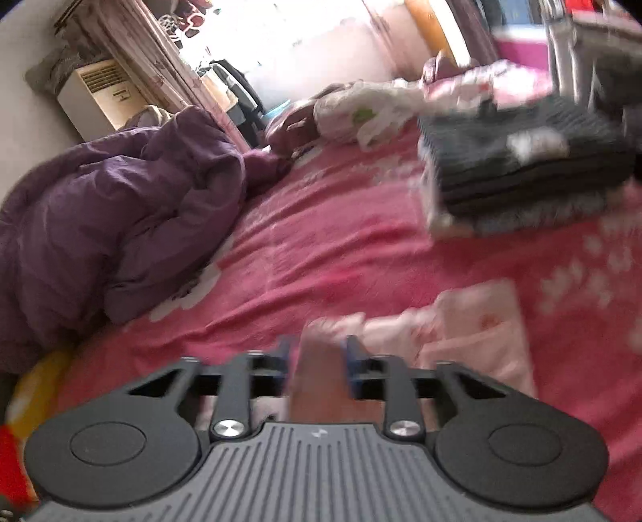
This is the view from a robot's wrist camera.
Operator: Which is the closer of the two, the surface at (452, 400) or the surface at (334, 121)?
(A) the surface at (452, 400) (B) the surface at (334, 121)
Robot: (A) the surface at (452, 400)
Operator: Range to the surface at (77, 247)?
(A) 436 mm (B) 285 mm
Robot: (A) 436 mm
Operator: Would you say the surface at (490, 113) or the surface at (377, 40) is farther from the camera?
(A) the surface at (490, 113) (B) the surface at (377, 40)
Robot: (B) the surface at (377, 40)
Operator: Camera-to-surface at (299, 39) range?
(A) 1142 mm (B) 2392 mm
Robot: (B) 2392 mm
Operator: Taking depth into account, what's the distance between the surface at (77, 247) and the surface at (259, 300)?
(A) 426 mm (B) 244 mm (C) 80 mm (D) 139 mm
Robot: (A) 426 mm
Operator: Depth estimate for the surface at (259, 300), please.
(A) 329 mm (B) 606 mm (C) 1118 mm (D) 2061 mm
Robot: (A) 329 mm
